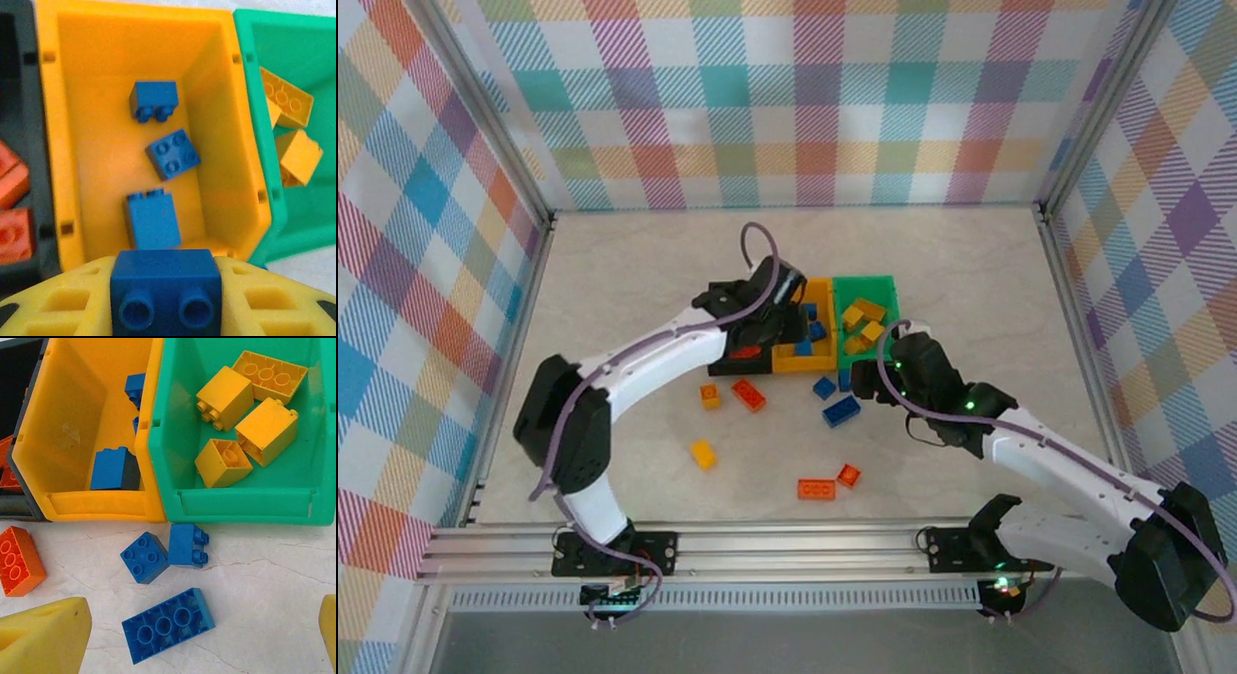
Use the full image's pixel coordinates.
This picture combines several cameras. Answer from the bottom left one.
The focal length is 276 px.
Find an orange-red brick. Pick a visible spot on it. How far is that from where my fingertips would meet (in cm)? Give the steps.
Where the fingertips would meet: pixel (204, 610), depth: about 9.3 cm
Orange-red brick: pixel (17, 561), depth: about 26.4 cm
Ahead = object depth - fingertip depth = 26.4 - 9.3 = 17.1 cm
Right of the fingertips: about -17.8 cm
Down from the fingertips: about 1.7 cm
Straight-line distance = sqrt(ahead^2 + right^2 + down^2) = sqrt(17.1^2 + (-17.8)^2 + 1.7^2) = 24.7 cm
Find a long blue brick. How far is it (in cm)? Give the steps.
Pixel: (168, 623)
Opposite edges: (127, 643), (206, 605)
Apparent size = sqrt((206 - 127)^2 + (643 - 605)^2) = 88 px
Actual size: about 6.7 cm
Depth = focal length * actual size / apparent size = 276 * 6.7 / 88 = 21.0 cm
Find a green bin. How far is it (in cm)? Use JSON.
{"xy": [245, 506], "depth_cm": 19.5}
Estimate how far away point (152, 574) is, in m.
0.228
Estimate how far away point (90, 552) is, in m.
0.267
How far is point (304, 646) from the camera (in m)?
0.192
